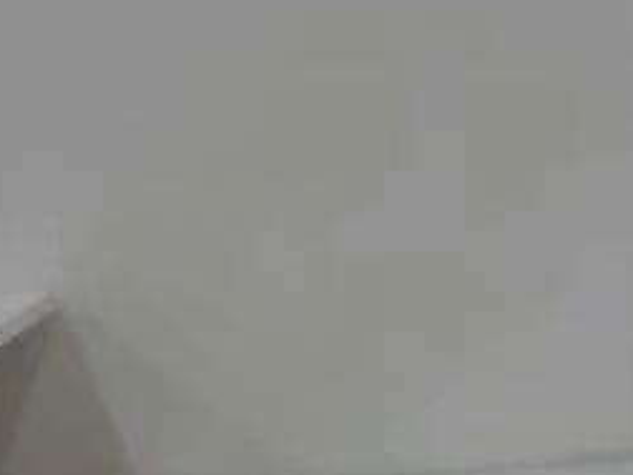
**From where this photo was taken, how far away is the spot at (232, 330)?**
About 70.7 cm

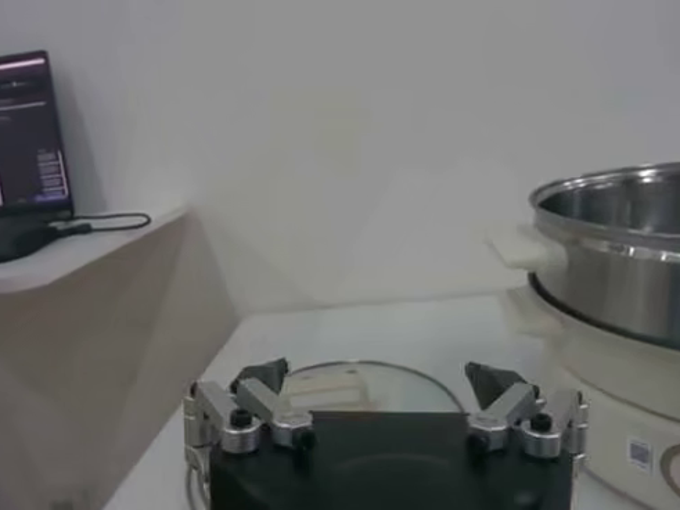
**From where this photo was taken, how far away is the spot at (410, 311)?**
About 70.6 cm

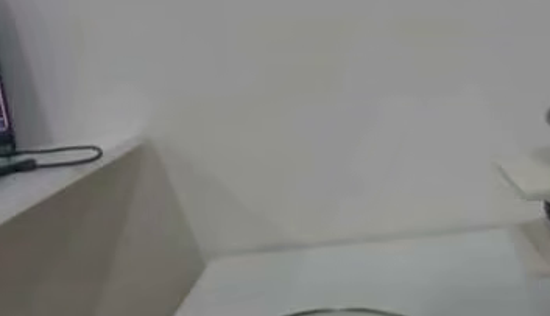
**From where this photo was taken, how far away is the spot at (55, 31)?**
About 75.4 cm

